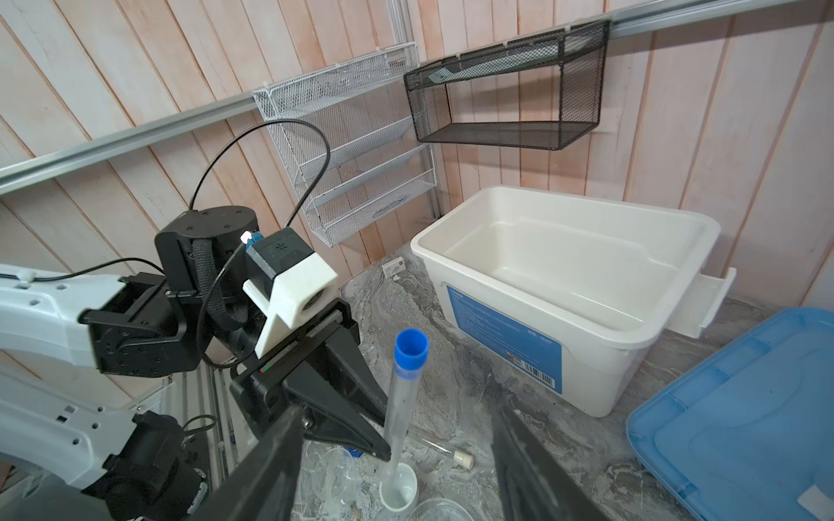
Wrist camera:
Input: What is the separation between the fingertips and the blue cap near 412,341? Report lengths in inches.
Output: 1.6 inches
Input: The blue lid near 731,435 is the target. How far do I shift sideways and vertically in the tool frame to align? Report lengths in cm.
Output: right: 36.5 centimetres / down: 21.6 centimetres
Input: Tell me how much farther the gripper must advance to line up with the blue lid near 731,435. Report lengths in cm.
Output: 13.3 centimetres
